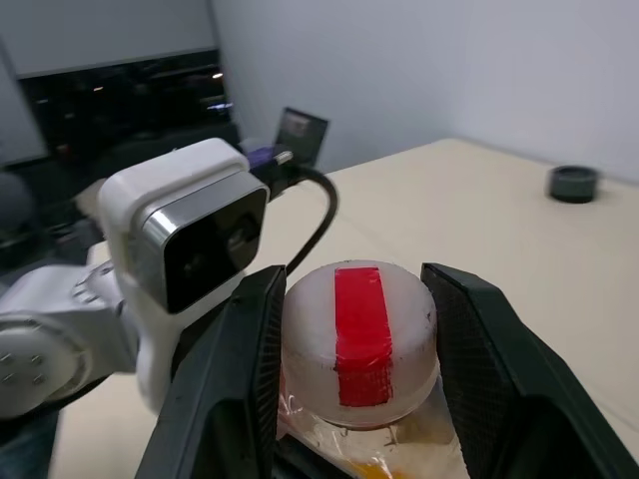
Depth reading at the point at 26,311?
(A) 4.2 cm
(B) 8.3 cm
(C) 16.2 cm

C

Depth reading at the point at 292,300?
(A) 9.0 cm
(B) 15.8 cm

A

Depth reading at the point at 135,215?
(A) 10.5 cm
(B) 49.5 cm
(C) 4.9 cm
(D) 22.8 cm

A

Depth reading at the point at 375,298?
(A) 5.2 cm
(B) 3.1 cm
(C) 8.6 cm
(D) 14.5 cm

C

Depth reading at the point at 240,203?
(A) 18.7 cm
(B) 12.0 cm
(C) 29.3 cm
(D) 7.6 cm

B

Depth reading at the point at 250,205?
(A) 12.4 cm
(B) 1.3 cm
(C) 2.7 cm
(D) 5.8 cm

A

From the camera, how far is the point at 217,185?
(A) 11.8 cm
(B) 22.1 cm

A

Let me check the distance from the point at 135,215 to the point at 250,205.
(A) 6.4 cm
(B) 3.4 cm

B

